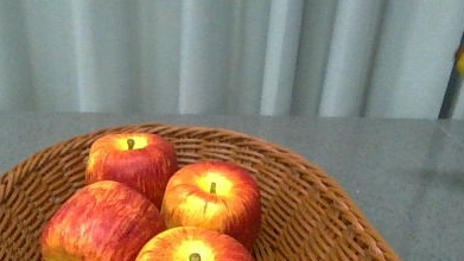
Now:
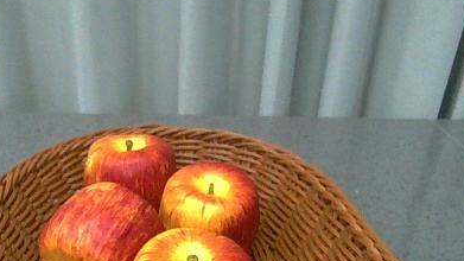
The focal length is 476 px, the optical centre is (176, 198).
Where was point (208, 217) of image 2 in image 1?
[210, 216]
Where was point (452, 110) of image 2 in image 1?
[453, 110]
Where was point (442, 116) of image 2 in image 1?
[443, 116]
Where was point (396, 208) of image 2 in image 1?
[398, 207]
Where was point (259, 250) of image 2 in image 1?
[260, 249]
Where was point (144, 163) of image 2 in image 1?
[145, 161]
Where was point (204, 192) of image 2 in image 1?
[206, 191]
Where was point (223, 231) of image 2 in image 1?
[225, 230]
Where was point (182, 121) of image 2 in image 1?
[183, 120]
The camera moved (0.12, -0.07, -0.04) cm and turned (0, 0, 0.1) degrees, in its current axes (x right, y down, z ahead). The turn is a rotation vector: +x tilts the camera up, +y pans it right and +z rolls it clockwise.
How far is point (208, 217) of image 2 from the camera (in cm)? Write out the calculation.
In image 1: (210, 216)
Lens distortion: small
With the camera's turn undone = (210, 216) rotated by (0, 0, -0.1) degrees = (210, 216)
Shift in x = 210 − 208 = 2 px, too small to triangulate
Depth by eye ≈ 27.1 cm
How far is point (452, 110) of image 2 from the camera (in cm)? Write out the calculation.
In image 1: (453, 110)
Lens distortion: small
With the camera's turn undone = (453, 110) rotated by (0, 0, -0.1) degrees = (453, 110)
Shift in x = 453 − 452 = 1 px, too small to triangulate
Depth by eye ≈ 64.3 cm
